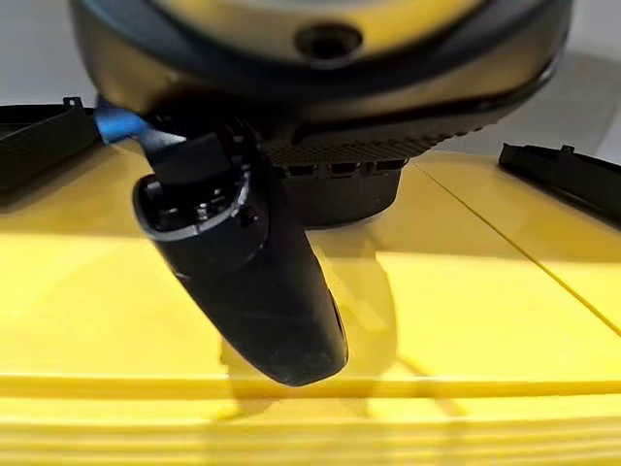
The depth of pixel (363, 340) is 12.6 centimetres.
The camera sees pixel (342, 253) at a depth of 18.2 centimetres.
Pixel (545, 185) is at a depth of 38.4 centimetres.
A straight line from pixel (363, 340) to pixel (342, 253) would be 6.6 centimetres long.
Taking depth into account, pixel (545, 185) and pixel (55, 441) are 50.7 centimetres apart.
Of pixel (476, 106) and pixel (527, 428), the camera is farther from pixel (527, 428).
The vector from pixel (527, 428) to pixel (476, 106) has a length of 12.0 centimetres.
